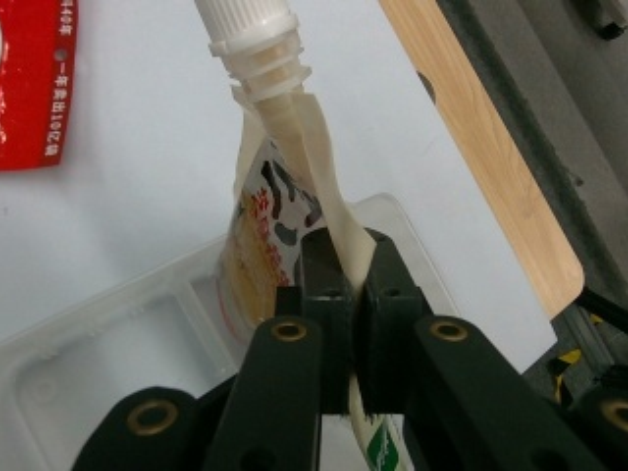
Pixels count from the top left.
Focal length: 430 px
Depth order question: does the spot at pixel (x=593, y=226) come after the spot at pixel (x=114, y=101) going away from the camera? Format: JSON
Answer:
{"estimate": true}
Work out how much farther the spot at pixel (x=163, y=195) lies from the camera than the spot at pixel (x=393, y=332) does. Answer in mm. Format: JSON
Answer:
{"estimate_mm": 201}
What's the depth of the spot at pixel (x=599, y=379) in this frame, in mm? Format: JSON
Answer:
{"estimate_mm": 1205}
Find the depth of the spot at pixel (x=605, y=281). Answer in mm. Format: JSON
Answer:
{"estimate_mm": 1285}
I want to know how far the spot at pixel (x=163, y=195) is from the spot at pixel (x=599, y=379). Answer in mm. Format: JSON
Answer:
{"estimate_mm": 1362}
How far apart are the spot at pixel (x=605, y=281) and the spot at pixel (x=114, y=101) in real space, point to point, in mm? Format: JSON
Answer:
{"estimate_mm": 1439}
